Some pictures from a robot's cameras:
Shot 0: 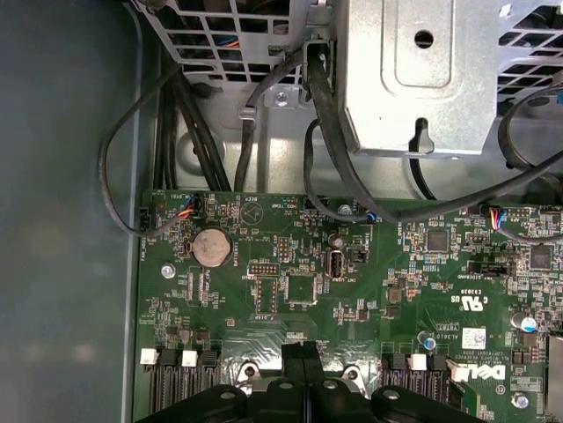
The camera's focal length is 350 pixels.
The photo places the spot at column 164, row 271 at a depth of 187 mm.
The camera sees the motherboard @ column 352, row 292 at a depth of 190 mm.
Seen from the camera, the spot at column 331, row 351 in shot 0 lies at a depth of 189 mm.
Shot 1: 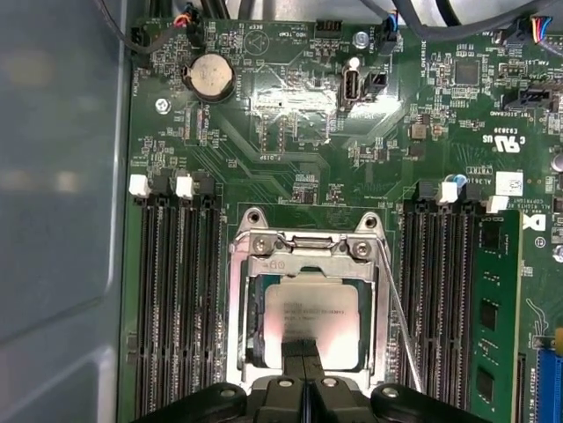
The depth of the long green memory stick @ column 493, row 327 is 145 mm.
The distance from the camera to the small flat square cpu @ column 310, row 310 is 159 mm.
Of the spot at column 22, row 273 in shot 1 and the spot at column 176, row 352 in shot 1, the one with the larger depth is the spot at column 176, row 352 in shot 1.
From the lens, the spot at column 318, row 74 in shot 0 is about 124 mm away.
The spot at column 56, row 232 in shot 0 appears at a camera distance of 122 mm.
